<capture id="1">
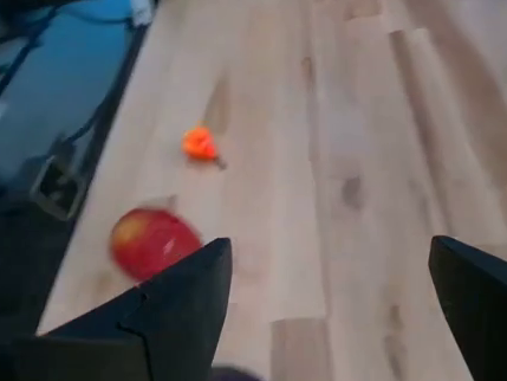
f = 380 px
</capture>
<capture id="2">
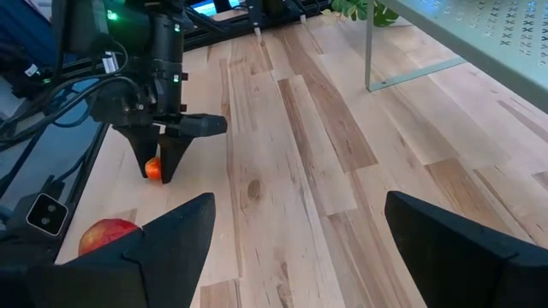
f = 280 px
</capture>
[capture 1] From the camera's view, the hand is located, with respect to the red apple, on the right.
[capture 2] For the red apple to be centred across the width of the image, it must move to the right.
